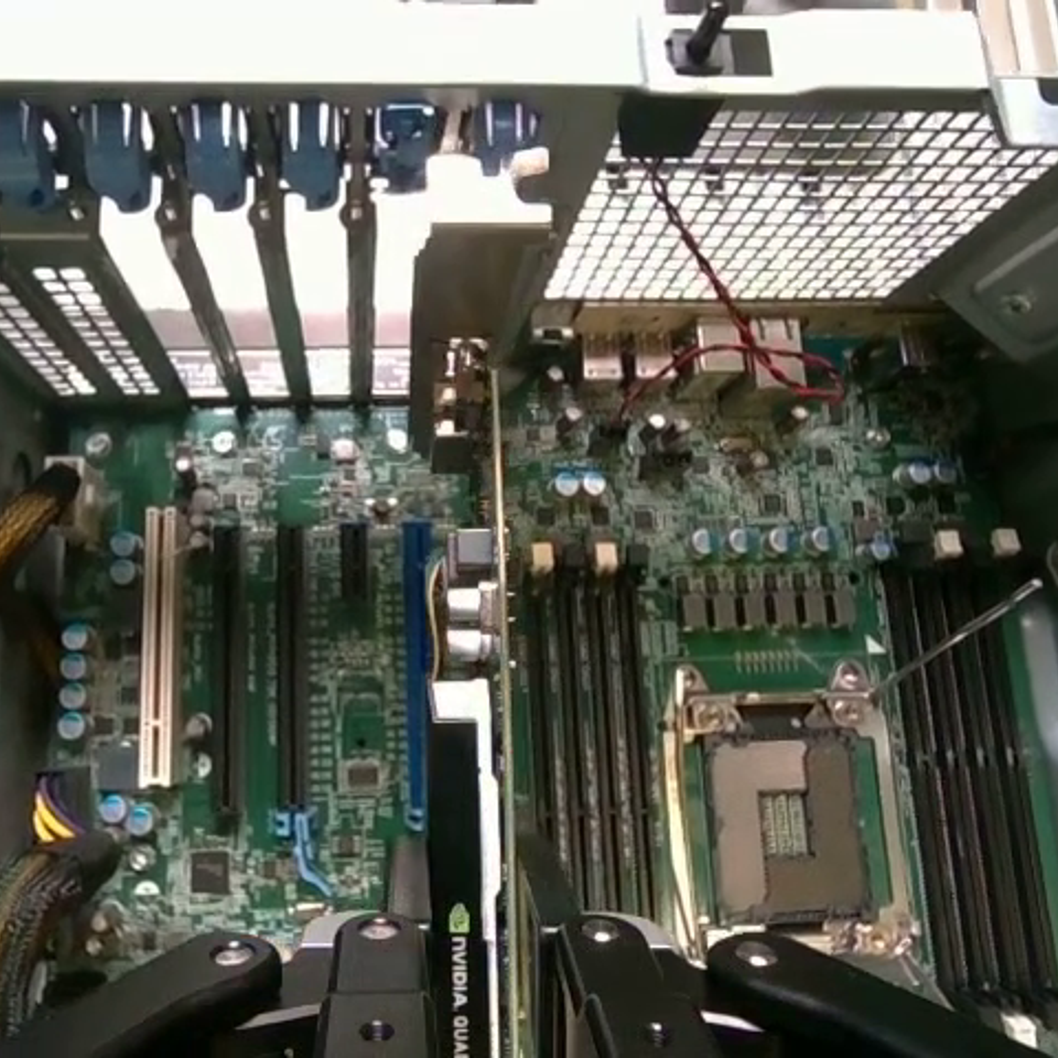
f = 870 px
How far would I have to move to get from the green motherboard @ [342, 728] to the bare CPU socket @ [781, 814] in a straight line? -> The distance is about 14.4 cm.
For this photo, is the green motherboard @ [342, 728] or the gpu @ [463, 847] closer to the camera? -> Closer: the gpu
Grasp planning: width of the bare CPU socket @ [781, 814]? -> Looks like 4.9 cm.
At what distance from the camera does the bare CPU socket @ [781, 814] appear? -> Looks like 27.8 cm.
